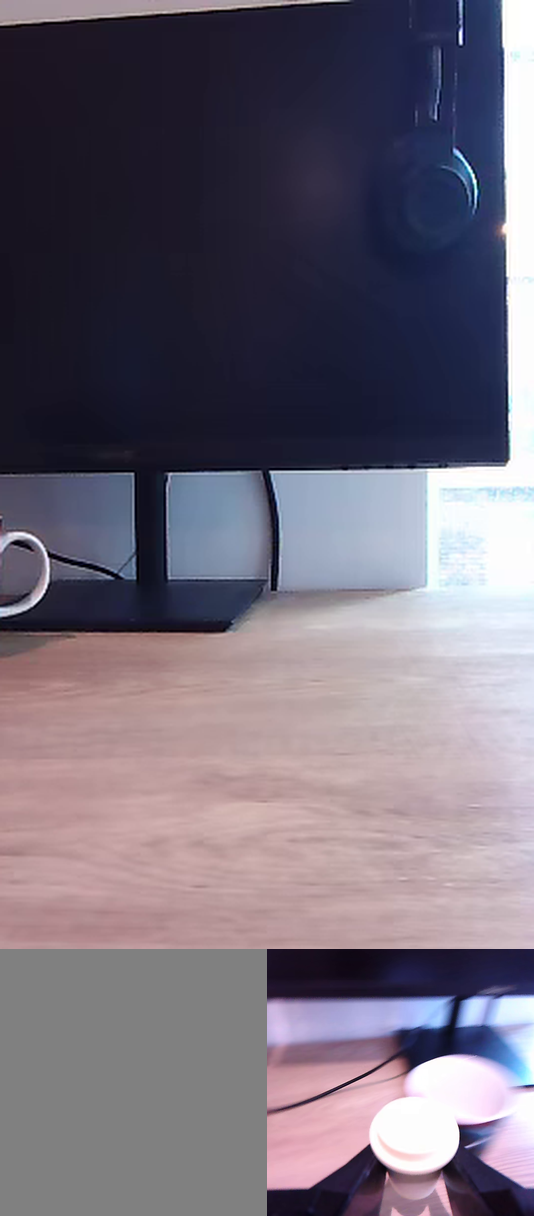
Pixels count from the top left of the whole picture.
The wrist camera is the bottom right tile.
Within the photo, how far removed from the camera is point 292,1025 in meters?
0.401

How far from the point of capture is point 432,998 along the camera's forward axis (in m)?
0.295

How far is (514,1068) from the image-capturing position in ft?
1.245

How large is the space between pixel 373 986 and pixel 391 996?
24mm

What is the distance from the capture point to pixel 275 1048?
1.364 feet

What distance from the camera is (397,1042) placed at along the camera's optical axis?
0.447 metres

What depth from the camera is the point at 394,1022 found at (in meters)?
0.452

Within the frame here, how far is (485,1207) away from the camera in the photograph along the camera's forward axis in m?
0.072

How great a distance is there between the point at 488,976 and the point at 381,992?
12.6 cm

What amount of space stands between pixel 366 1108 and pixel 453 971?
18.6cm

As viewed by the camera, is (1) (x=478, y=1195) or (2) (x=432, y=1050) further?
(2) (x=432, y=1050)

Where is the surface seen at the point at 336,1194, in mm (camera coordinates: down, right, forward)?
(30, -17, 67)

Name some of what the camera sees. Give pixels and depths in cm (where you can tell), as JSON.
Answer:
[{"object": "pale coffee capsule", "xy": [414, 1135], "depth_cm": 8.7}, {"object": "coffee cup", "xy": [461, 1088]}]

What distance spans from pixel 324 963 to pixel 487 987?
7.28 inches

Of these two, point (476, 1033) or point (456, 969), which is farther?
point (476, 1033)

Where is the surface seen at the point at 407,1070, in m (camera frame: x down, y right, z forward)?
(-0.019, 0.011, 0.379)

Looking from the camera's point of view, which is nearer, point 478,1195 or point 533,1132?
point 478,1195

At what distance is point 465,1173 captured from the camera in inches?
3.47
